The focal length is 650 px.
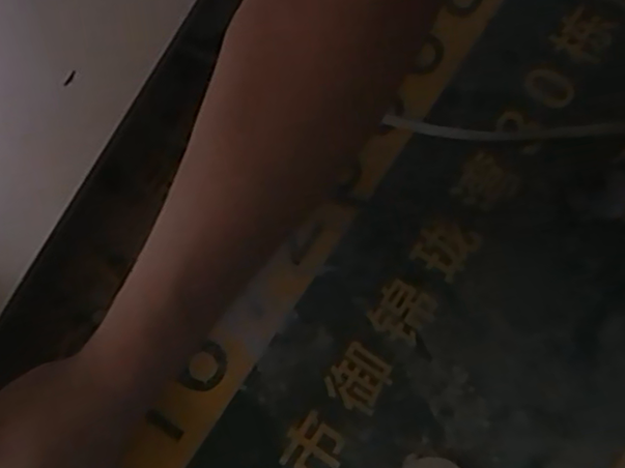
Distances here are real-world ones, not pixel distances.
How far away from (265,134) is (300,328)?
14.5cm

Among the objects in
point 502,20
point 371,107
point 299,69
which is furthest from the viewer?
point 502,20

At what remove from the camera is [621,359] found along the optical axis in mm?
369

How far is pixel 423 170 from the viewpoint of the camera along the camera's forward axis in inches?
15.86

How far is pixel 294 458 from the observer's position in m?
0.376

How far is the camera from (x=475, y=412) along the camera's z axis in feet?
1.222

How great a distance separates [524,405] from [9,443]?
268 mm

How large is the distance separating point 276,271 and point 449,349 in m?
0.113

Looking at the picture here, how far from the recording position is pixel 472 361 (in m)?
0.378

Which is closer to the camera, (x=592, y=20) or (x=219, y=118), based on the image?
(x=219, y=118)

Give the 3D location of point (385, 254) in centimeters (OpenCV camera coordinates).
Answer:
(4.4, 1.2, 39.6)

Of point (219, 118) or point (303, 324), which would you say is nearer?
point (219, 118)

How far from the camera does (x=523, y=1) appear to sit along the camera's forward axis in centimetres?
42.3

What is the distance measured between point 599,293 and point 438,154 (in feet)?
0.415

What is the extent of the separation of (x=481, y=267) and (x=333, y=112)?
15.3 centimetres

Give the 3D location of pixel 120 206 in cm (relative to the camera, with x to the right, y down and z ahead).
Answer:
(-12.0, -1.7, 41.6)

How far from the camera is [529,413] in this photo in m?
0.368

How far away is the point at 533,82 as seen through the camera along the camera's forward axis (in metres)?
0.404

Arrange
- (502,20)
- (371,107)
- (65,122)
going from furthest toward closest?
(502,20) → (65,122) → (371,107)

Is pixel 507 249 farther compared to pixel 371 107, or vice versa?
pixel 507 249

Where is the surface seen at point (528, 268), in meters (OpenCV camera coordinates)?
(0.129, 0.021, 0.385)

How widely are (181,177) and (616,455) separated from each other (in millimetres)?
280

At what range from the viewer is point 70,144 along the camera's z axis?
0.371 meters
